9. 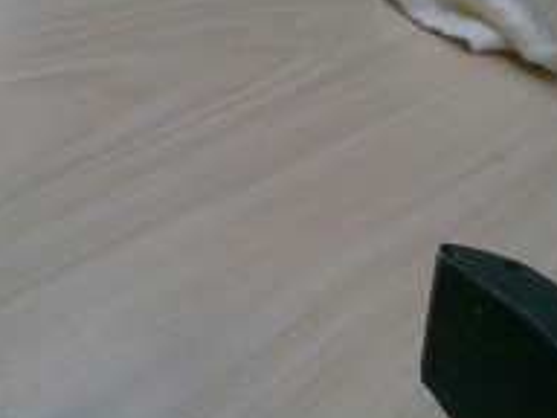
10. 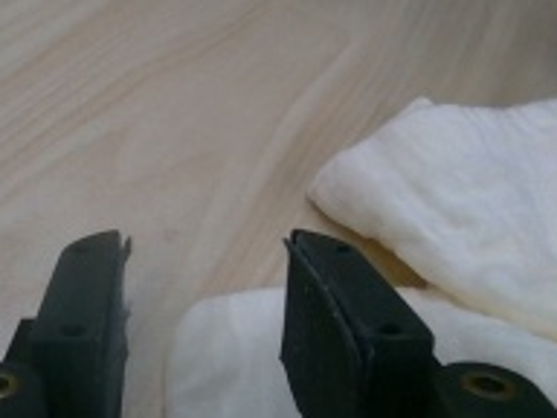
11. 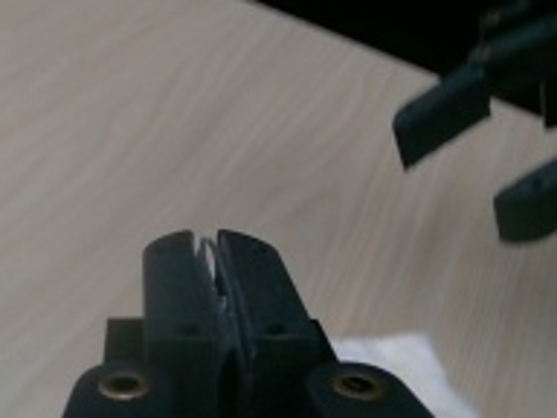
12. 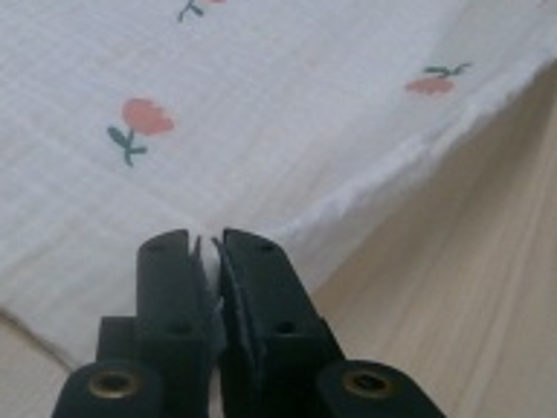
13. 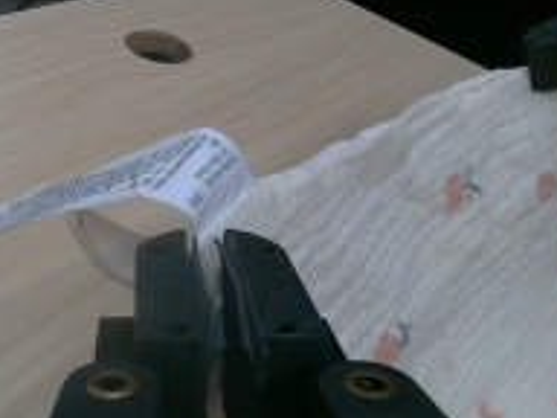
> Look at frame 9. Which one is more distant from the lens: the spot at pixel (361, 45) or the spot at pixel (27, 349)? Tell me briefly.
That's the spot at pixel (361, 45).
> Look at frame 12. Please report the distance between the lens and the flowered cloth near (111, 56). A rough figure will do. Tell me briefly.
The depth is 219 millimeters.
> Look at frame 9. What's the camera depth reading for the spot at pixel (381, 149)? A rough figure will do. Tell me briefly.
Maybe 250 millimeters.
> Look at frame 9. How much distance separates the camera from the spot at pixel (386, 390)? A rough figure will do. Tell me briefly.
173 millimeters, roughly.
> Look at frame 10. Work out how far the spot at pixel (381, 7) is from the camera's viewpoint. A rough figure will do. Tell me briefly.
It's 222 millimeters away.
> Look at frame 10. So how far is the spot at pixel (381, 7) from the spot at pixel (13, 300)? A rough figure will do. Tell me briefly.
About 159 millimeters apart.
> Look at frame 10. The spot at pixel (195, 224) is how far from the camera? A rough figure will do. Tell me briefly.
Maybe 145 millimeters.
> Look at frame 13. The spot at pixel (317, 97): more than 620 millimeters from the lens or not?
no
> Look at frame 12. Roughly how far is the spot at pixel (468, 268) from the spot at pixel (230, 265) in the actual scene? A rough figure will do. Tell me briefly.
Roughly 119 millimeters.
